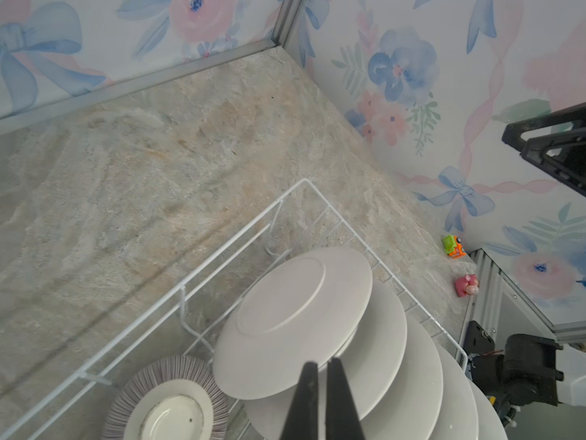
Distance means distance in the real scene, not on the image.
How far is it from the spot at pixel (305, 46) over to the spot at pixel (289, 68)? roughly 9.4 cm
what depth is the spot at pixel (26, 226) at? roughly 33.1 cm
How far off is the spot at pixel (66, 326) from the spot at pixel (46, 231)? roughly 10.6 cm
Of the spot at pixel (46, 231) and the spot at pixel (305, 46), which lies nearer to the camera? the spot at pixel (46, 231)
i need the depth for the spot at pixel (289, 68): roughly 64.2 cm
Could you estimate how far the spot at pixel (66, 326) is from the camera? roughly 30.9 cm
